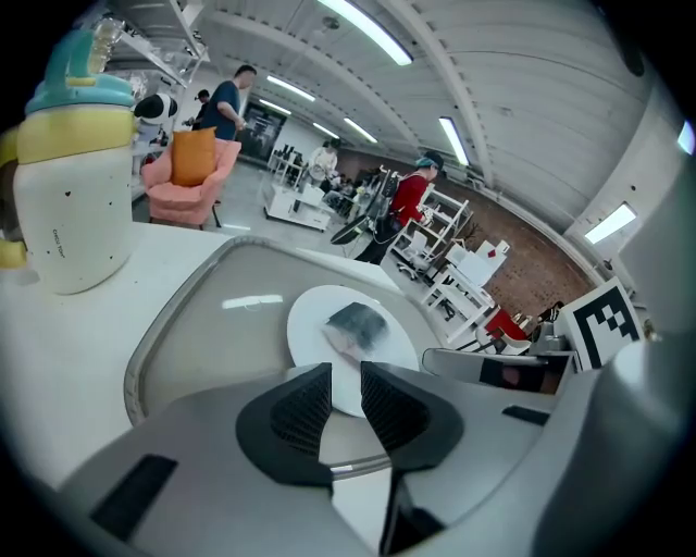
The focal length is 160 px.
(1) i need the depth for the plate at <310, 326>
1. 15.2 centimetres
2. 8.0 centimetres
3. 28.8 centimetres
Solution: 1. 15.2 centimetres
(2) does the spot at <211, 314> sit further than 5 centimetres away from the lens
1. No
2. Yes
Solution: 2. Yes
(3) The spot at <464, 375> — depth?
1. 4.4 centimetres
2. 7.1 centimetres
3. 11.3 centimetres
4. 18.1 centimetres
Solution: 3. 11.3 centimetres
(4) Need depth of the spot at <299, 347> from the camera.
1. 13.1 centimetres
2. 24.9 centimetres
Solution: 1. 13.1 centimetres
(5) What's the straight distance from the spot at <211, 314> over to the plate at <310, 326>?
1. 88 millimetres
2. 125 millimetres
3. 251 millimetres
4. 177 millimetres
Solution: 1. 88 millimetres
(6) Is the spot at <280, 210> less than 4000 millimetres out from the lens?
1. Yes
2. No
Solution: 1. Yes
